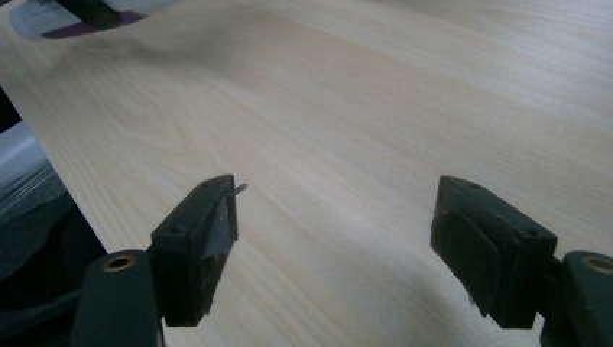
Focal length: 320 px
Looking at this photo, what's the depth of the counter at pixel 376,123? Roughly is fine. Estimated at 17 centimetres.
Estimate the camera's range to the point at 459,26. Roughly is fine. About 20 centimetres.
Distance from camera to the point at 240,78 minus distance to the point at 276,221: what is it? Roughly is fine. Around 6 centimetres, I think.
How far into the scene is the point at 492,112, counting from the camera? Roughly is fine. It's about 16 centimetres away.
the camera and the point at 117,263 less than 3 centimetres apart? no
